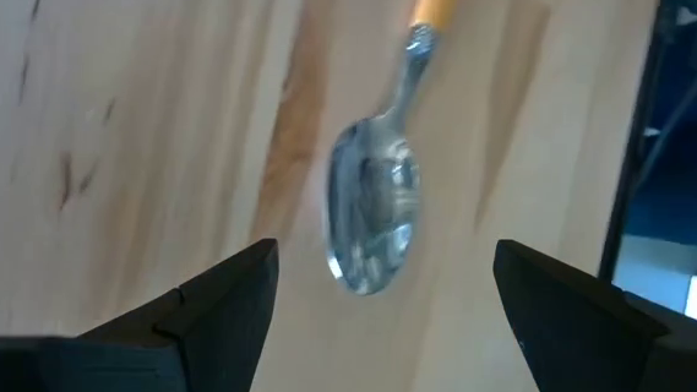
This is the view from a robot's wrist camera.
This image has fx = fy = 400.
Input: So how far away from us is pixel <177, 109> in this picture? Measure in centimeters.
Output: Approximately 12.3 centimeters.
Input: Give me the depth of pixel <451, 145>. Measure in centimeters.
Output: It's 18.2 centimeters away.
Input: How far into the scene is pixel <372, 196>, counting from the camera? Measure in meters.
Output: The camera is 0.157 meters from pixel <372, 196>.
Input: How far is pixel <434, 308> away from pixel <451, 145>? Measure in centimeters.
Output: approx 7.9 centimeters
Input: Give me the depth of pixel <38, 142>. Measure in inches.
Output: Its depth is about 4.2 inches.
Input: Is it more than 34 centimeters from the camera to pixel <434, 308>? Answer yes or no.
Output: No.
